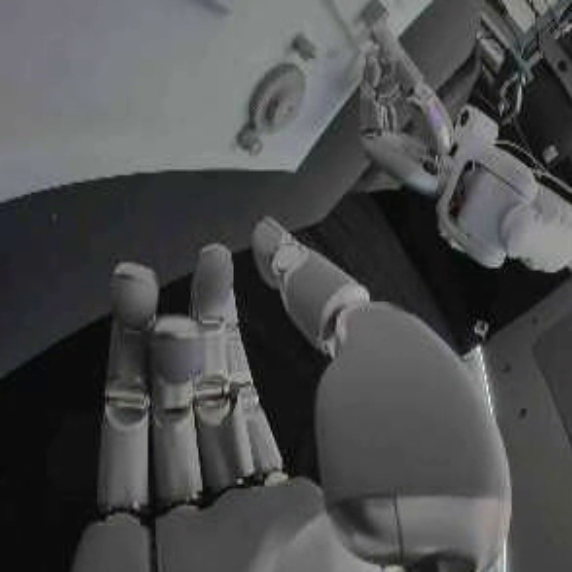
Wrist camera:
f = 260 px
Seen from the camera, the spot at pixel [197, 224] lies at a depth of 12.6 in.
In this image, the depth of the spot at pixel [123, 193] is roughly 7.5 in.
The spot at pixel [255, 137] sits 9.4 in from the camera.
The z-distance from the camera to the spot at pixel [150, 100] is 5.7 in.
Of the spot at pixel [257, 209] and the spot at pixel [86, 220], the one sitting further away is the spot at pixel [257, 209].
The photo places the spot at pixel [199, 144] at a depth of 8.4 in.
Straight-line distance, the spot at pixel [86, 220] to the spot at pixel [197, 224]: 6.0 in.
